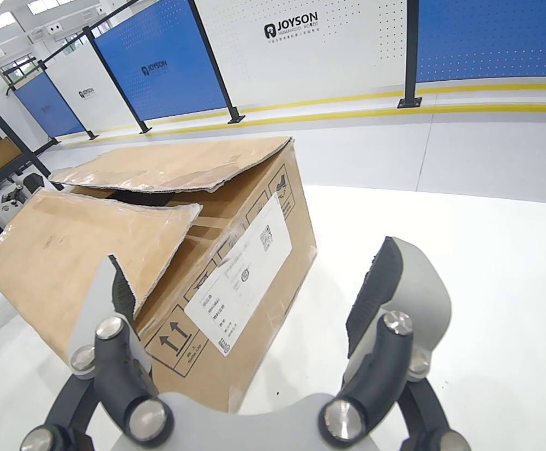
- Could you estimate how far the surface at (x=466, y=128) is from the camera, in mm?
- 1438 mm
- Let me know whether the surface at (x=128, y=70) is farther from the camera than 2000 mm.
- yes
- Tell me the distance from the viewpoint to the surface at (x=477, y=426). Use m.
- 0.194 m
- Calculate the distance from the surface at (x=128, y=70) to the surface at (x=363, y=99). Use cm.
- 233.8 cm
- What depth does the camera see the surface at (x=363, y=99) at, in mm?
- 1981 mm
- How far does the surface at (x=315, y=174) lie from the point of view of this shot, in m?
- 1.527 m
